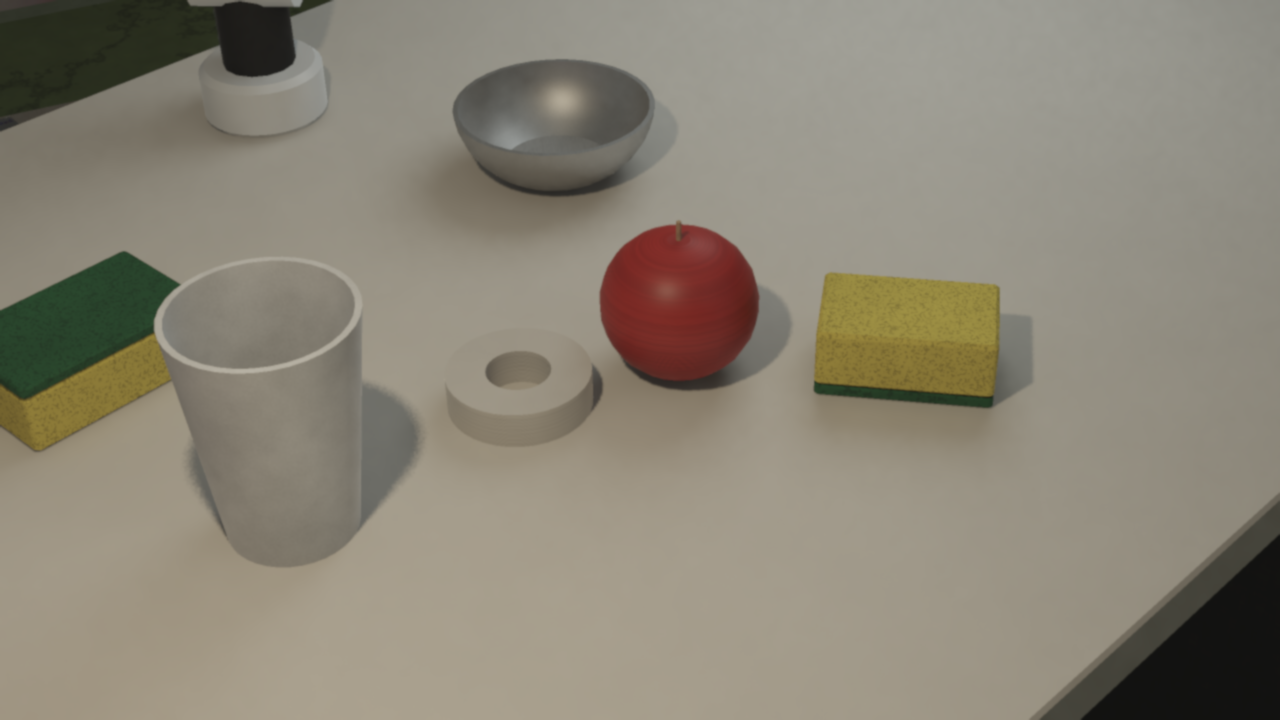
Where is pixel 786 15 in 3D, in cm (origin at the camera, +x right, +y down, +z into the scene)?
(9.8, -23.2, 125.1)

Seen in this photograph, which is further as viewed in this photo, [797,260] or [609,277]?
[797,260]

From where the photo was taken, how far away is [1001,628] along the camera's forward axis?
77.6 centimetres

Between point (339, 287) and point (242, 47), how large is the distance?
0.364 meters

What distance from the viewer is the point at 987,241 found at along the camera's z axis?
101.8cm

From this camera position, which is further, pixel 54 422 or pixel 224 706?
pixel 54 422

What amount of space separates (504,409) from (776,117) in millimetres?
347

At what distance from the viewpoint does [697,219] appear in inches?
41.03

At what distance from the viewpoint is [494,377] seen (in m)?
0.912

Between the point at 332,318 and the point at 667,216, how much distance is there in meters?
0.288

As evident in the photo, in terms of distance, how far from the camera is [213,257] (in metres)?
1.019

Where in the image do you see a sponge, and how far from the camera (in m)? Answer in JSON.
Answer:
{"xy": [908, 339], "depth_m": 0.882}

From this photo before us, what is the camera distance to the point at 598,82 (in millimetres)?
1111

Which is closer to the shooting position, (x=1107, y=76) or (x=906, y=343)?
(x=906, y=343)

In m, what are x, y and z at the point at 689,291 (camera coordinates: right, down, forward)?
(0.023, -0.032, 0.874)

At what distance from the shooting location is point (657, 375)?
90.1 cm

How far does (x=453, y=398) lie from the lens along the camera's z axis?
2.897ft

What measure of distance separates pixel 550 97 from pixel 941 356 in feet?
1.128
